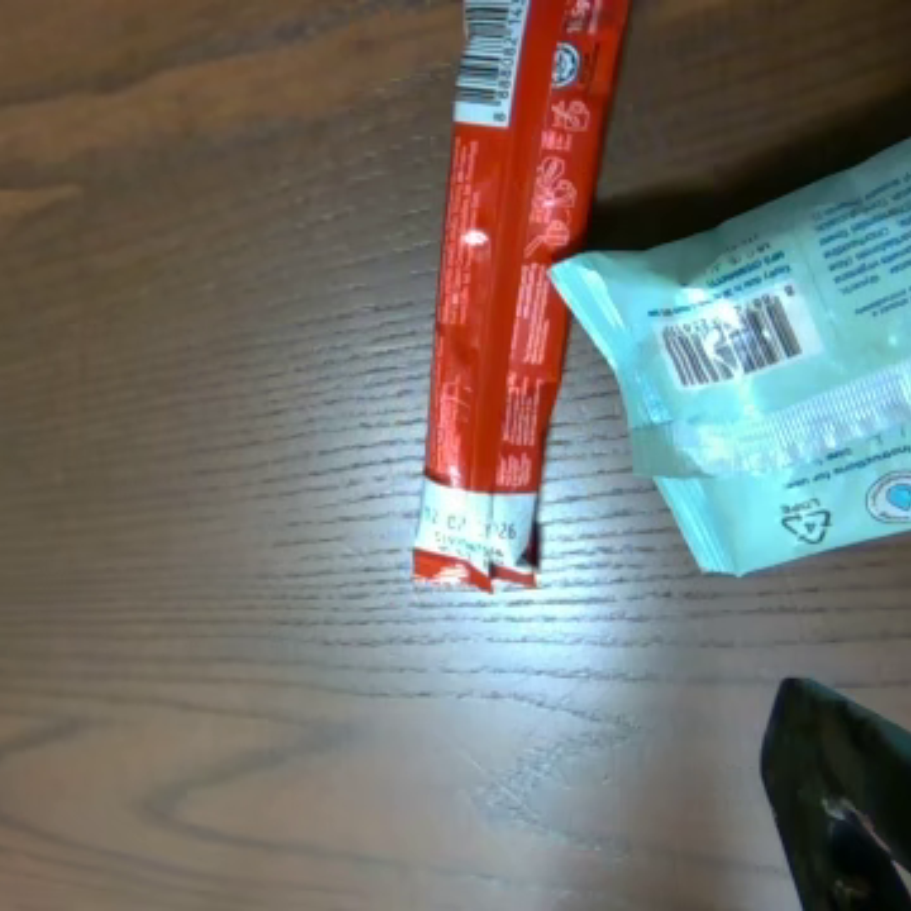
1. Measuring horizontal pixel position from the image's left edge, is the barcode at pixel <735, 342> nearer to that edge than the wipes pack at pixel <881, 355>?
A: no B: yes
B: yes
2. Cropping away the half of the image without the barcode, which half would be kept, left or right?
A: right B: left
A: right
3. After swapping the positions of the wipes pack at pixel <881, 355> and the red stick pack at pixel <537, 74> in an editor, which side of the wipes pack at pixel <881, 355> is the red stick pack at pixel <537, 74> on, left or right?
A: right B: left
A: right
